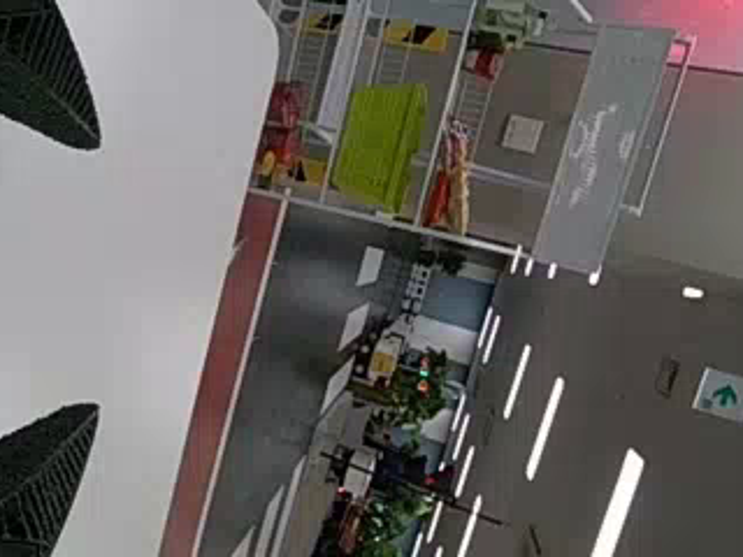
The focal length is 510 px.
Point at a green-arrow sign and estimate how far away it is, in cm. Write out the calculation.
Pixel: (725, 395)
Endpoints: (720, 415), (731, 375)
Apparent size = sqrt((731 - 720)^2 + (415 - 375)^2) = 41 px
Actual size: about 21.4 cm
Distance from the camera = focal length * actual size / apparent size = 510 * 21.4 / 41 = 266.2 cm
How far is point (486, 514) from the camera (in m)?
6.994
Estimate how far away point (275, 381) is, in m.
4.153
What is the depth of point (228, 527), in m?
3.969
